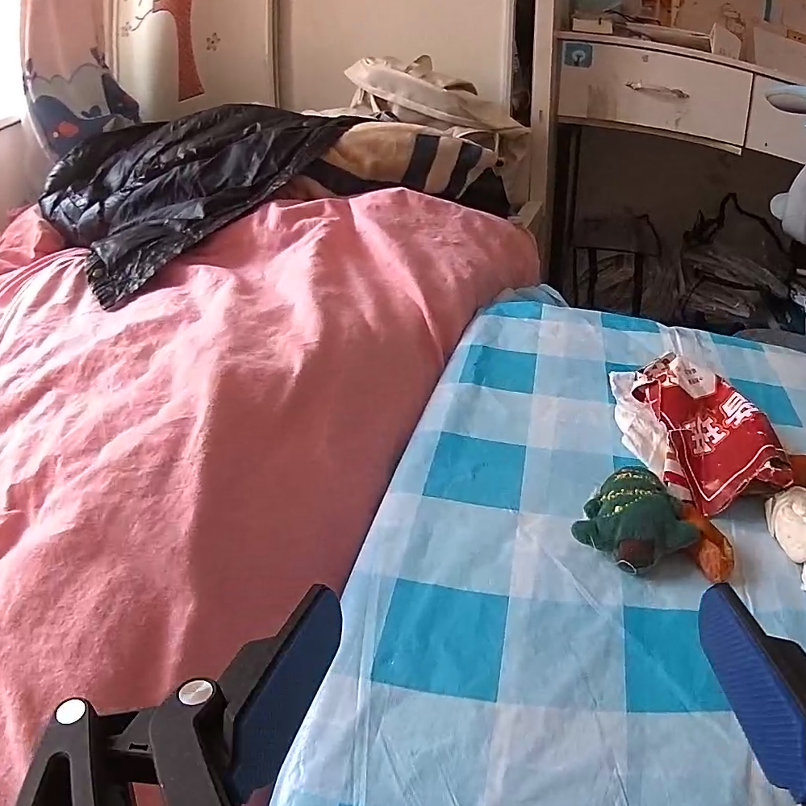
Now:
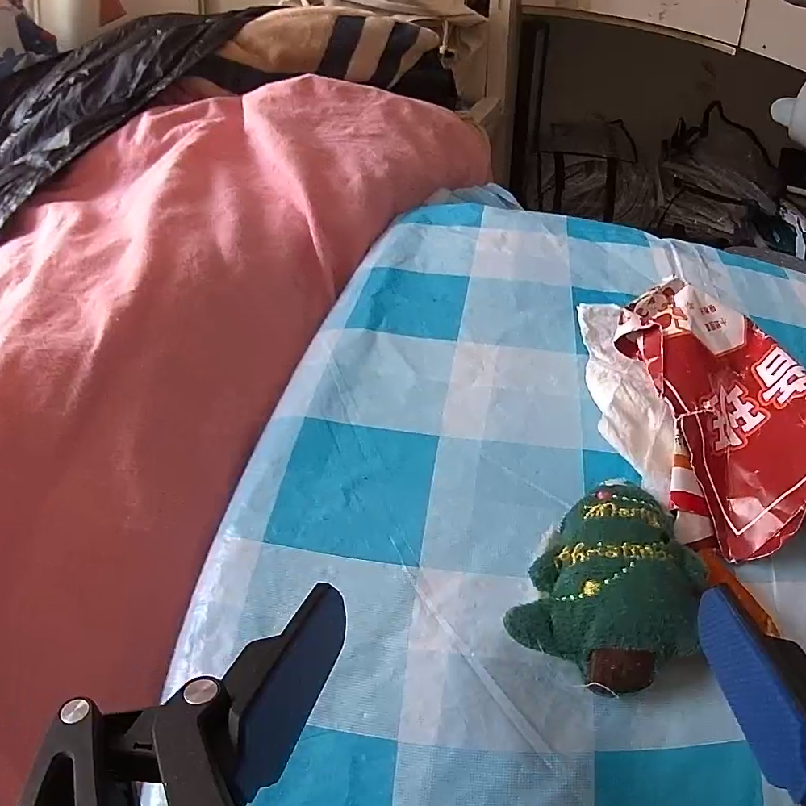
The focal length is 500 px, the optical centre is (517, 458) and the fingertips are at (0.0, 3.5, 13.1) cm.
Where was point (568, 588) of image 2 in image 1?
[605, 511]
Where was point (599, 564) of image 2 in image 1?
[622, 498]
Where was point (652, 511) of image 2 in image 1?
[652, 478]
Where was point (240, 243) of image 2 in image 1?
[379, 318]
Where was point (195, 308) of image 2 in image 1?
[358, 358]
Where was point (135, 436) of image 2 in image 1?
[329, 430]
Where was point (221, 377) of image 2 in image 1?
[380, 404]
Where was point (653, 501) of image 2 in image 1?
[654, 475]
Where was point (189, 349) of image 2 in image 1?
[358, 384]
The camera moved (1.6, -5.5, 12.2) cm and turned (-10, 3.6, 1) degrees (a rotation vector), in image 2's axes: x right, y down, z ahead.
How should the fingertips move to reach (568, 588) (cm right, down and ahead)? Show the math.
In image 1: (605, 511)
Lens distortion: small
Without the rotation = (605, 511) rotated by (10, -3.6, -1) degrees = (573, 422)
Parallax in y = 422 − 588 = -166 px
Pixels from centre = 422 − 458 = -36 px
Depth = (focal length × move down − pixels from centre × move ahead) / parallax = (500 × (-5.5) − (-36) × 12.2) / (-166) = (-2750 − (-439.2)) / (-166) = -2310.8 / (-166) = 13.9 cm
Right of the camera = (x − centre x) × depth / focal length = (568 − 517) × 13.9 / 500 = 1.4 cm
Down from the camera = (y − centre y) × depth / focal length = (588 − 458) × 13.9 / 500 = 3.6 cm
From the fingertips = (right, down, depth) − fingertips = (1.4, 3.6, 13.9) − (0.0, 3.5, 13.1) = (1.4, 0.1, 0.8) cm
If I closed now, would that point be between the fingertips? maybe
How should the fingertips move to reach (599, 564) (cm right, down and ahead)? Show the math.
In image 1: (622, 498)
Lens distortion: small
Without the rotation = (622, 498) rotated by (10, -3.6, -1) degrees = (590, 409)
Parallax in y = 409 − 564 = -155 px
Pixels from centre = 409 − 458 = -49 px
Depth = (focal length × move down − pixels from centre × move ahead) / parallax = (500 × (-5.5) − (-49) × 12.2) / (-155) = (-2750 − (-597.8)) / (-155) = -2152.2 / (-155) = 13.9 cm
Right of the camera = (x − centre x) × depth / focal length = (599 − 517) × 13.9 / 500 = 2.3 cm
Down from the camera = (y − centre y) × depth / focal length = (564 − 458) × 13.9 / 500 = 2.9 cm
From the fingertips = (right, down, depth) − fingertips = (2.3, 2.9, 13.9) − (0.0, 3.5, 13.1) = (2.3, -0.6, 0.8) cm
If I closed now, would that point be between the fingertips? maybe
